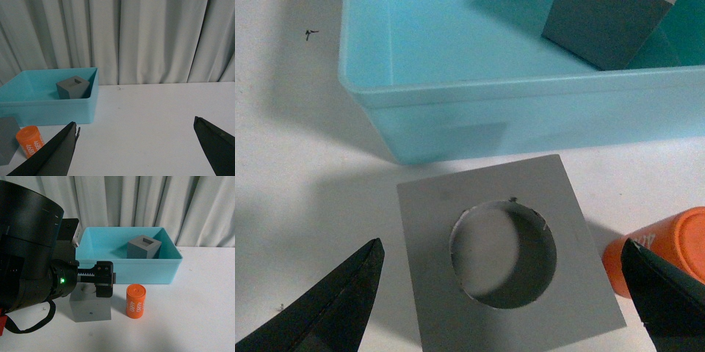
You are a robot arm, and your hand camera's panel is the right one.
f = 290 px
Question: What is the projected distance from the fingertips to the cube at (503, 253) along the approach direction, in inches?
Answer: Roughly 1.2 inches.

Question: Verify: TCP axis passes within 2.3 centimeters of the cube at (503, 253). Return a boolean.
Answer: false

